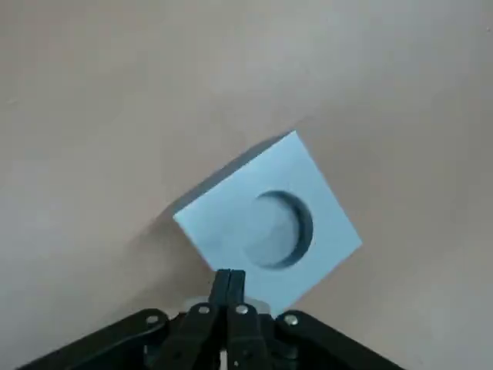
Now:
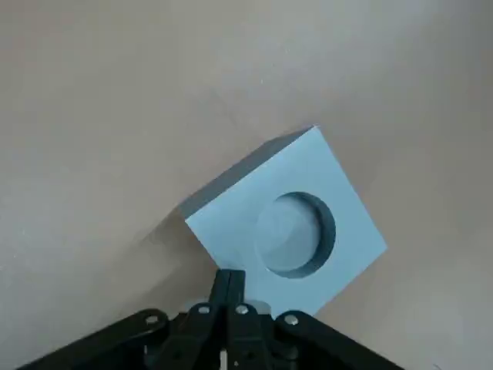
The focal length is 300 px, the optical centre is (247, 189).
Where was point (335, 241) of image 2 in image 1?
[313, 236]
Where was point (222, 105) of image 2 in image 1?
[209, 111]
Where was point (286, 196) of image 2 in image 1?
[268, 194]
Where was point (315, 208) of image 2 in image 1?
[294, 205]
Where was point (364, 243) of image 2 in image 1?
[340, 237]
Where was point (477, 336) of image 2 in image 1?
[454, 328]
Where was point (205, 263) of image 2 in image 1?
[194, 260]
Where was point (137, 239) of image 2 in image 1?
[129, 237]
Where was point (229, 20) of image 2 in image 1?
[215, 32]
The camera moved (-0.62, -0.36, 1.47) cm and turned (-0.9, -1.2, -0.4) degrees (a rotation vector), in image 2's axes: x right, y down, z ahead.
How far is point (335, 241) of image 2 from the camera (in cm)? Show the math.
Match in image 1: (313, 236)
Lens distortion: small
With the camera's turn undone = (313, 236) rotated by (0.9, 1.2, 0.4) degrees = (319, 232)
Disparity in x = 319 - 335 = -16 px
Pixels from centre = 319 - 247 = 72 px
Depth = (focal length * move right - pixels from centre * move ahead) / disparity = (300 * (-0.62) - 72 * 1.47) / (-16) = (-186 - 105.84) / (-16) = -291.84 / (-16) = 18.2 cm
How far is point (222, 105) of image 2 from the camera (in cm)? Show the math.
Match in image 1: (209, 111)
Lens distortion: small
With the camera's turn undone = (209, 111) rotated by (0.9, 1.2, 0.4) degrees = (216, 106)
Disparity in x = 216 - 222 = -6 px, too small to triangulate
Depth by eye ≈ 23.3 cm
